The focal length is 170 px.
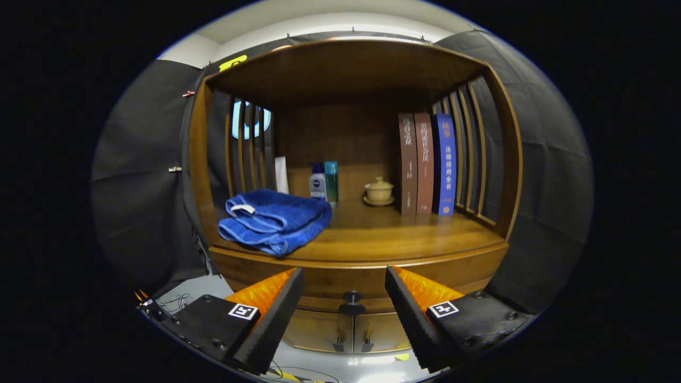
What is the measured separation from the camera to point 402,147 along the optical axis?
353 mm

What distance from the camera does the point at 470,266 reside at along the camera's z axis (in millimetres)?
190

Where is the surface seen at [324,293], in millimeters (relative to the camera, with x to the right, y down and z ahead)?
(-30, 162, 221)

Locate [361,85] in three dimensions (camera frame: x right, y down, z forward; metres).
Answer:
(0.042, -0.323, 0.344)

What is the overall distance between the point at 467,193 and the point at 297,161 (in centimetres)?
50.5

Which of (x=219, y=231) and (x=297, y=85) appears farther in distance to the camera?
(x=297, y=85)

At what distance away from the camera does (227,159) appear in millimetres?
306

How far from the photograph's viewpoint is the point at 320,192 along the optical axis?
0.504 meters

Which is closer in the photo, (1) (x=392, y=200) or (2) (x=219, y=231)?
(2) (x=219, y=231)

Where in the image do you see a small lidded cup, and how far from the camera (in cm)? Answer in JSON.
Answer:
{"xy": [379, 190], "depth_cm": 44.1}

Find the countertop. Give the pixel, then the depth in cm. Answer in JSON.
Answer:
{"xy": [383, 234], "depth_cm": 29.3}

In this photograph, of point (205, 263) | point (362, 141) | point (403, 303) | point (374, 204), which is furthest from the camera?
point (205, 263)

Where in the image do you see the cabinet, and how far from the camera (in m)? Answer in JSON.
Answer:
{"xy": [351, 266], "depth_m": 0.211}

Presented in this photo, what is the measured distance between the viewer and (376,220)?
36.3 centimetres

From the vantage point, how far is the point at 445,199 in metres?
0.352

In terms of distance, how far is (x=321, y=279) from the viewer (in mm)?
215

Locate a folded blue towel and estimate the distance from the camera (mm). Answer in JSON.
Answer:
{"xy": [274, 220], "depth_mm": 262}

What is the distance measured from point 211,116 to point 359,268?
1.297 meters

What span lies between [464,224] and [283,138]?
58.5cm

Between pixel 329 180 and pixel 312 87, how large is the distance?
291 mm

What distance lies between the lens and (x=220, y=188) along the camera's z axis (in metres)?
0.911
